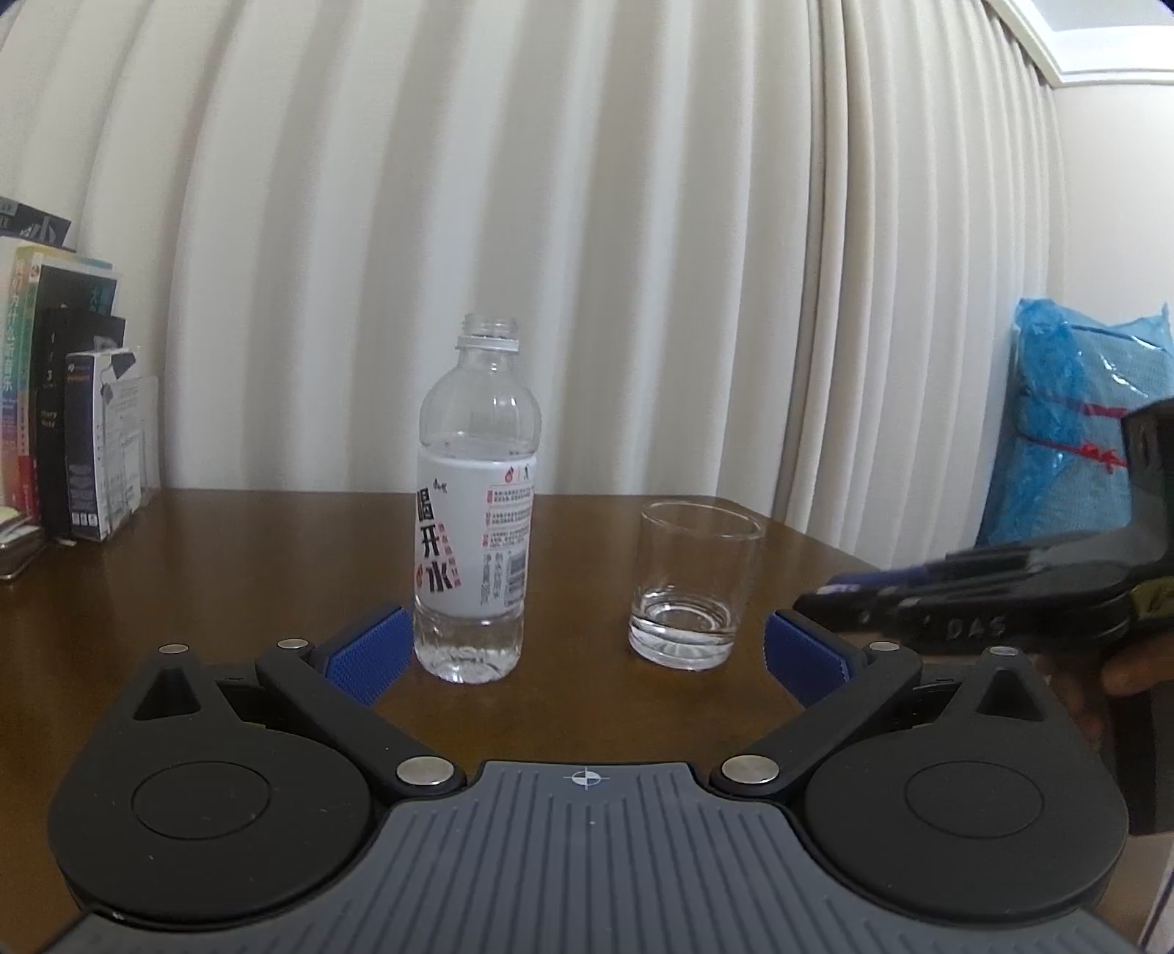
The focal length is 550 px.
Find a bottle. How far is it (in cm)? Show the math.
Location: (478, 415)
Edge pixels: (417, 496), (532, 501)
Size in pixels = sqrt((532 - 417)**2 + (501 - 496)**2) = 115 px
Physical size ~ 5.3 cm
Distance = focal length * physical size / size in pixels = 550 * 5.3 / 115 = 25.3 cm
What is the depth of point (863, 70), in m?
0.633
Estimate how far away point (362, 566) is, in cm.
38.1
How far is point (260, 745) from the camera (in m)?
0.060
